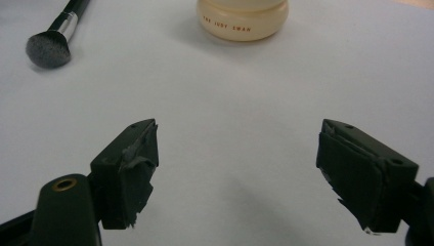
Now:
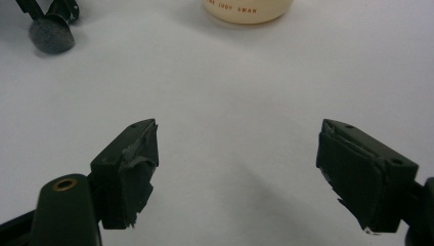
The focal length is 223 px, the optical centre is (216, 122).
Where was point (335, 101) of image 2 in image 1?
[328, 118]
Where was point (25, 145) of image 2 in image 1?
[17, 161]
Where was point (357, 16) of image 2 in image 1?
[347, 35]
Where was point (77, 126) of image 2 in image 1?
[71, 142]
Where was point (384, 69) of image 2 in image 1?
[374, 86]
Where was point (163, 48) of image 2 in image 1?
[159, 64]
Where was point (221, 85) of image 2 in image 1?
[217, 101]
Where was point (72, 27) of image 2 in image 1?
[69, 41]
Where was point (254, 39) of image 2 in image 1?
[249, 56]
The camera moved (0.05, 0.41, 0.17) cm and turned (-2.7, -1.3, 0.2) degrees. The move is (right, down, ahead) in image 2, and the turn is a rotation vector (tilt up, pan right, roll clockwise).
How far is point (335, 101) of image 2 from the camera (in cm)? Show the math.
Same point in image 1: (328, 118)
Lens distortion: small
Without the rotation = (328, 118) rotated by (2.7, 1.3, -0.2) degrees = (335, 107)
Shift in y = 107 - 101 = 6 px, too small to triangulate
Estimated depth ~ 17.3 cm
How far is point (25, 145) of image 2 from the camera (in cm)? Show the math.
Same point in image 1: (17, 161)
Lens distortion: small
Without the rotation = (17, 161) rotated by (2.7, 1.3, -0.2) degrees = (27, 150)
Shift in y = 150 - 145 = 5 px, too small to triangulate
Estimated depth ~ 16.0 cm
